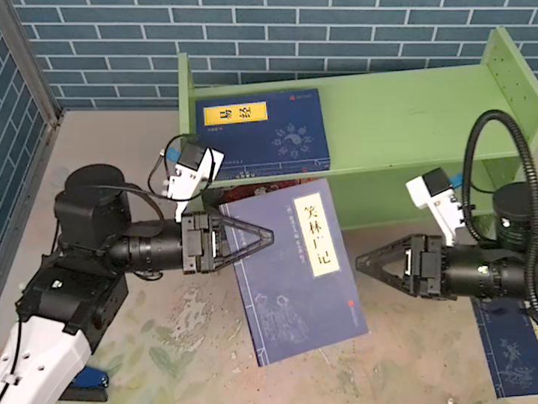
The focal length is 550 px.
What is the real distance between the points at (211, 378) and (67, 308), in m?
0.41
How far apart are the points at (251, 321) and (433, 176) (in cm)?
26.8
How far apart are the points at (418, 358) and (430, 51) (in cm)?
62.0
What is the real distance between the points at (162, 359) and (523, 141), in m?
0.67
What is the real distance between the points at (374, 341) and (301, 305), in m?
0.33
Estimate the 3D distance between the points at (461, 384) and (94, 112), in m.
0.97
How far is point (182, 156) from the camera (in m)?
0.63
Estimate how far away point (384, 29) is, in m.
1.12
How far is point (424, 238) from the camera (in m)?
0.60
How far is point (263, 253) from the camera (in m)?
0.63
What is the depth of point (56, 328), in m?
0.51
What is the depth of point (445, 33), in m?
1.13
